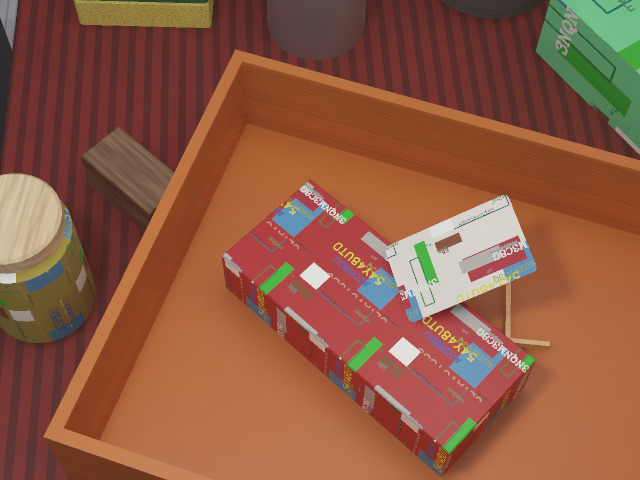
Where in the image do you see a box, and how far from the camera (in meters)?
[370, 329], 0.661 meters

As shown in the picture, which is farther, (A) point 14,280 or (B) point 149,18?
(B) point 149,18

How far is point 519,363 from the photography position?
65.0cm

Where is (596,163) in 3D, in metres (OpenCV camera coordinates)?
(0.183, -0.051, 0.700)

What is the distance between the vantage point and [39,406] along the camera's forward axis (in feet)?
2.244

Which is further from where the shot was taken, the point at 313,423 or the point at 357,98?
the point at 357,98

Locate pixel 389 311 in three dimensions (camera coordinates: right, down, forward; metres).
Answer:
(0.044, 0.045, 0.667)

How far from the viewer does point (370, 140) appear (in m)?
0.763

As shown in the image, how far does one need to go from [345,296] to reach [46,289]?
18.5 centimetres

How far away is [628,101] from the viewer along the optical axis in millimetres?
769

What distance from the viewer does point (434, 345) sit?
65.6 cm

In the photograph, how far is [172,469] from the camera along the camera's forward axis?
1.925ft

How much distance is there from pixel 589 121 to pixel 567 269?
135 mm

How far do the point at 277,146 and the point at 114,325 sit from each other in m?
0.216

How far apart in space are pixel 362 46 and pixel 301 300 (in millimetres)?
260

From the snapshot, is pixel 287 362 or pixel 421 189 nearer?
pixel 287 362

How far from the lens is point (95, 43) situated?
838 mm

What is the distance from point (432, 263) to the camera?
667 millimetres

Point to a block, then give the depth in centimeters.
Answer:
[127, 176], 72.7 centimeters
